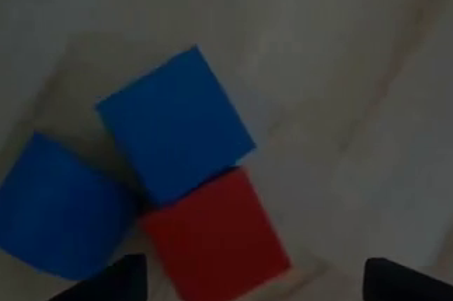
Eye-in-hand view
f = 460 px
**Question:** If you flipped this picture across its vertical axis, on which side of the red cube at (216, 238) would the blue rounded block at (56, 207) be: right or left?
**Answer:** right

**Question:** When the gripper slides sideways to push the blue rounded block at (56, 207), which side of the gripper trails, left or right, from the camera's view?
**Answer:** right

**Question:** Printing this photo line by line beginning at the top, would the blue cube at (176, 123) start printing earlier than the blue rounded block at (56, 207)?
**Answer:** yes

